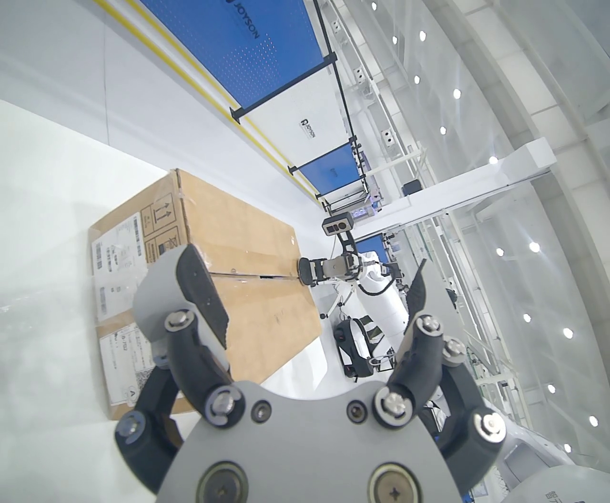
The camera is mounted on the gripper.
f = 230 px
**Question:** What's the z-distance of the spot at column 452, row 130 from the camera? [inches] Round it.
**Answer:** About 260 inches from the camera.

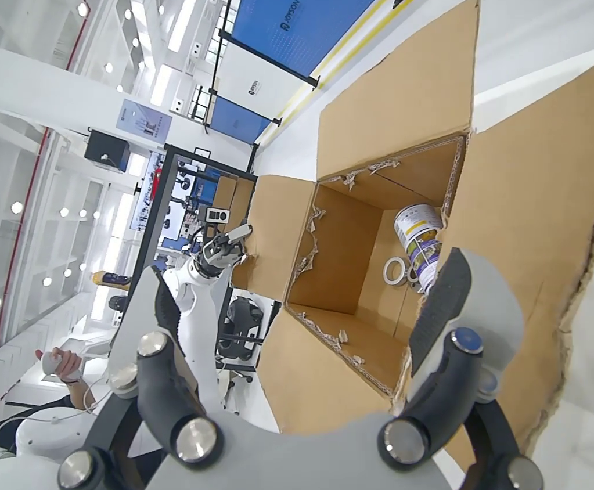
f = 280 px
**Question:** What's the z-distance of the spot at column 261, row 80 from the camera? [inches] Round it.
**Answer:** About 137 inches from the camera.

